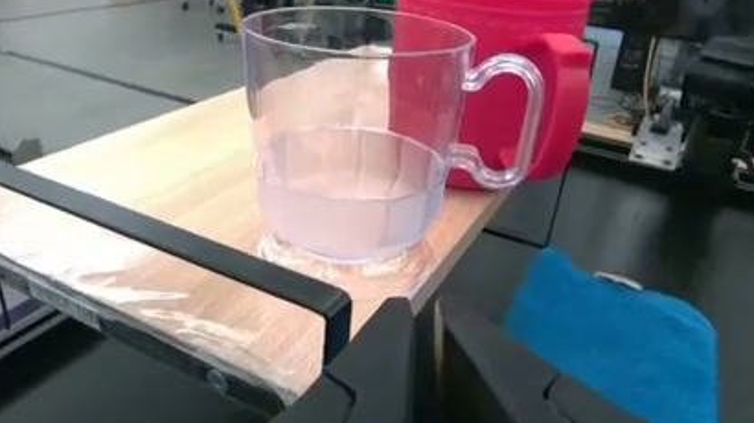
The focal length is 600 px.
Prompt: If this photo were flipped vertically, which side would the red mug be on, left or right?
Response: right

Prompt: Two claims: the red mug is to the left of the cup, or the red mug is to the right of the cup, from the camera's view. Which direction appears in the false claim: left or right?
Response: left

Prompt: If a robot sorting these two by position mixed up its rule and ordered them right-to-left instead of left-to-right, which comes first, the cup or the handle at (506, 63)?
Response: the handle

